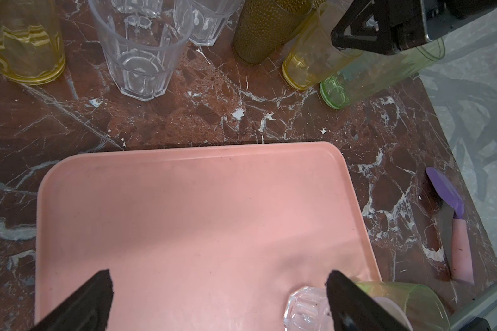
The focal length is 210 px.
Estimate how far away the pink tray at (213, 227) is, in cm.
24.5
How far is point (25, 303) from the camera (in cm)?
16.8
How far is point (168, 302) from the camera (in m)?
0.202
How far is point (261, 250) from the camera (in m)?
0.252
